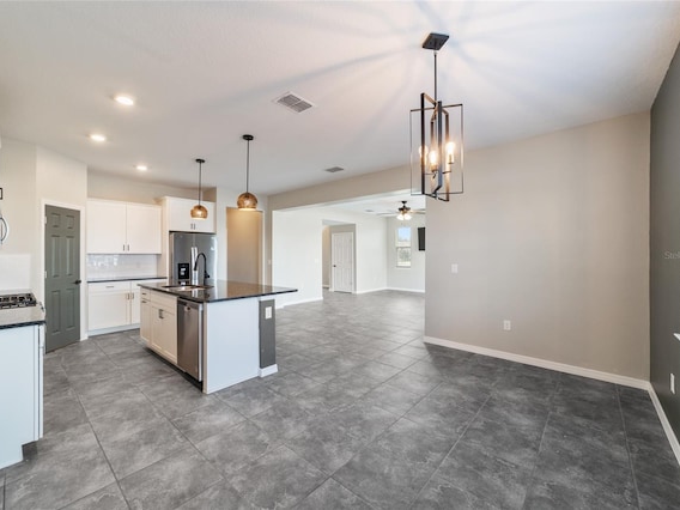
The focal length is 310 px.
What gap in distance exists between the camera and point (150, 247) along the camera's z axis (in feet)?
18.2

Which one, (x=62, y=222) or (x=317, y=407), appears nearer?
(x=317, y=407)

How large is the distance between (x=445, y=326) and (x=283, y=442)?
305 cm

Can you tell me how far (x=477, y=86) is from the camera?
2.68m

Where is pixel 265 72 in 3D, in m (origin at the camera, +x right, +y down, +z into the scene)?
(-0.59, -1.42, 2.38)

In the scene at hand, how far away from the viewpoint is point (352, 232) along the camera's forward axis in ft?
33.7

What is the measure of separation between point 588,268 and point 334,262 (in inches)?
308

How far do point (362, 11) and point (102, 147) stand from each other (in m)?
3.92

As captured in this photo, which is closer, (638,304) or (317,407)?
(317,407)

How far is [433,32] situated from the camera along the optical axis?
1994 millimetres

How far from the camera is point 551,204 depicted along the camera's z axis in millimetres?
3744

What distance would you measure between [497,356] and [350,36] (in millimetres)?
3929

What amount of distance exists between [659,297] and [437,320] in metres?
2.29

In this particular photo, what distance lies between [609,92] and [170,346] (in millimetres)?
5017

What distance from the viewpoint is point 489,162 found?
418 cm

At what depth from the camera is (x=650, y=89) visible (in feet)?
9.20

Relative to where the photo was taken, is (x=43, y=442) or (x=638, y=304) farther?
(x=638, y=304)

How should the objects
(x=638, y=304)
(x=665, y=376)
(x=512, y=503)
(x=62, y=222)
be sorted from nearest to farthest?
(x=512, y=503), (x=665, y=376), (x=638, y=304), (x=62, y=222)

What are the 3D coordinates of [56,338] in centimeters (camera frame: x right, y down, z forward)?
(-391, 115, 407)

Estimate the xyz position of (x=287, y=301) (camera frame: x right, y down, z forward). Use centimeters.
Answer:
(-134, 116, 775)

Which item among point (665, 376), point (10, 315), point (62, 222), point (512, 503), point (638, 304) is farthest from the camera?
point (62, 222)

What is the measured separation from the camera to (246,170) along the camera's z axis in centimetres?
514

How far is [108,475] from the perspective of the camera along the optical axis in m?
1.81
